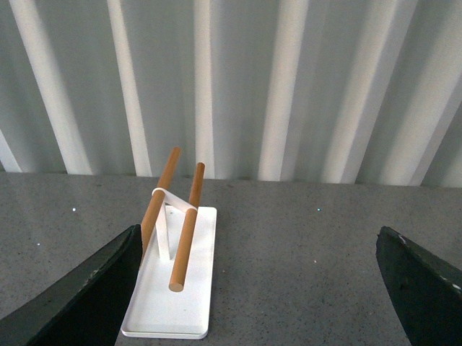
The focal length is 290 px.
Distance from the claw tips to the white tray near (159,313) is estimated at thirteen inches.
